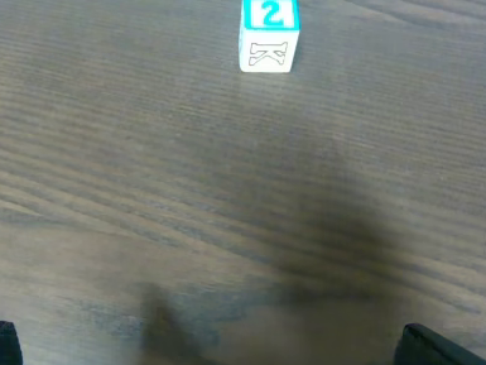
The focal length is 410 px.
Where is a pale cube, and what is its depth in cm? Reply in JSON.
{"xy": [269, 11], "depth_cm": 21.8}
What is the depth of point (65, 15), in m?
0.26
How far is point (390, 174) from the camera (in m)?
0.20
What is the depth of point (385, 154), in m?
0.21
